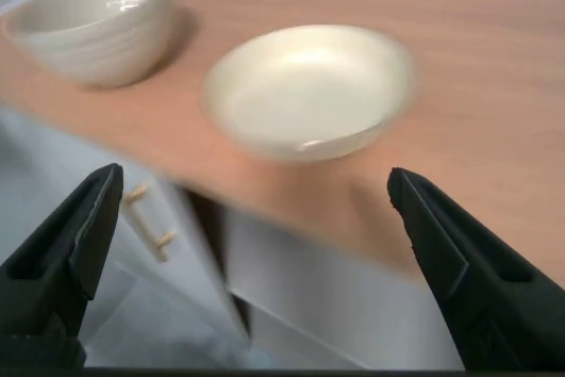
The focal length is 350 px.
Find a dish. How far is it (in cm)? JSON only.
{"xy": [308, 89], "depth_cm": 27.2}
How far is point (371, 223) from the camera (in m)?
0.182
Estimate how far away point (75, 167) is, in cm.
46.0
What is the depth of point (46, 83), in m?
0.327
